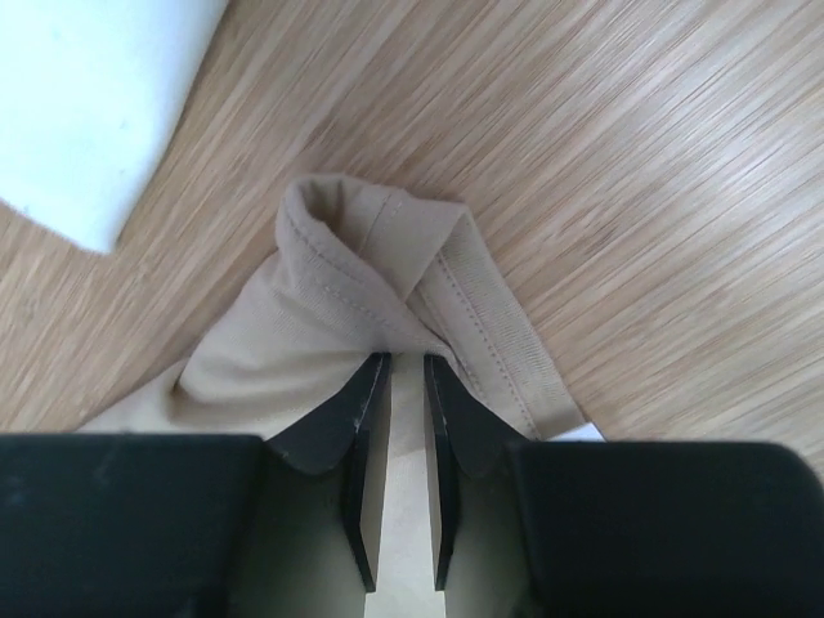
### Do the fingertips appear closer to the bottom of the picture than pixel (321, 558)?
No.

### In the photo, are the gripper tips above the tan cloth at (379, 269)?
No.

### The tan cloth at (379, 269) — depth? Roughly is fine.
14 cm or so.

